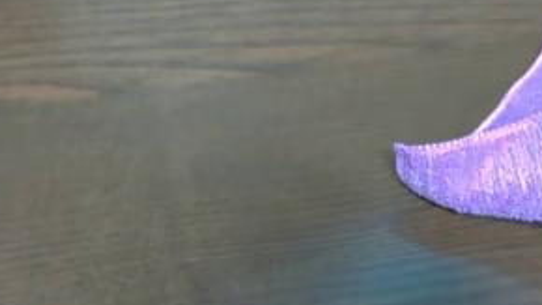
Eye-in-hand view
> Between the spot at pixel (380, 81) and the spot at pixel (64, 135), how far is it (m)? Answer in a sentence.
Measured point to point, the spot at pixel (64, 135) and the spot at pixel (380, 81) are 0.150 metres apart.
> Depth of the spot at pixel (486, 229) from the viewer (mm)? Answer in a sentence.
Seen from the camera, the spot at pixel (486, 229) lies at a depth of 242 millimetres.
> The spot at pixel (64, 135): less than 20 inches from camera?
Yes.
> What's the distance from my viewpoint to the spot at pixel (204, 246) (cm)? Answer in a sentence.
The camera sees the spot at pixel (204, 246) at a depth of 25.2 centimetres.
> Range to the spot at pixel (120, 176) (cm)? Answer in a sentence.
Seen from the camera, the spot at pixel (120, 176) lies at a depth of 28.0 centimetres.
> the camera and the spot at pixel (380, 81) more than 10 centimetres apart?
Yes.
